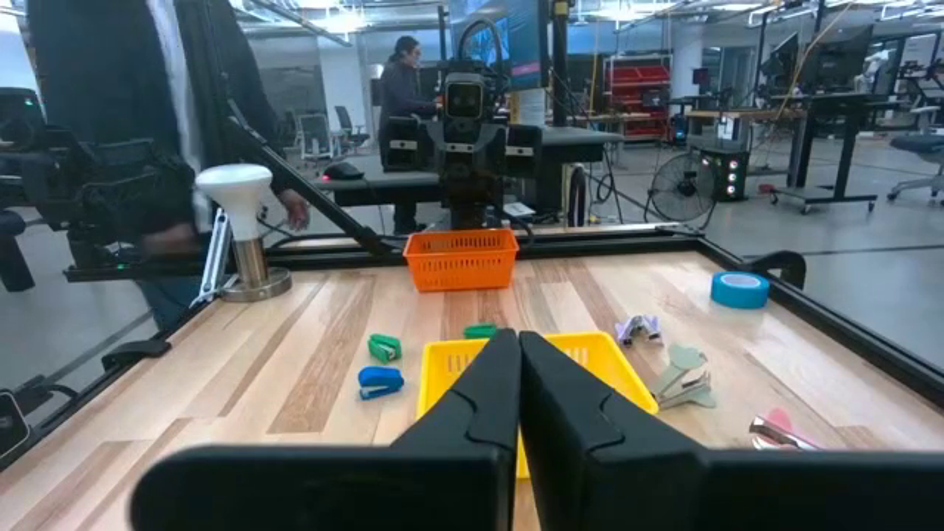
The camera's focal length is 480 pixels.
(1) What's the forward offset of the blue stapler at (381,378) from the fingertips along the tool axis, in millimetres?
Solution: 264 millimetres
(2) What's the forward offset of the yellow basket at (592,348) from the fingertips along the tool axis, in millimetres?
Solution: 247 millimetres
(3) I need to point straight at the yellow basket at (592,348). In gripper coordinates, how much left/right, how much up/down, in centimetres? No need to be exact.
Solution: 9 centimetres to the right and 14 centimetres down
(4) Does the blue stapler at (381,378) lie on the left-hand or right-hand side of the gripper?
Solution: left
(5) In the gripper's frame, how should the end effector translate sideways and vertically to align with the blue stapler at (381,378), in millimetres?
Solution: 91 millimetres to the left and 183 millimetres down
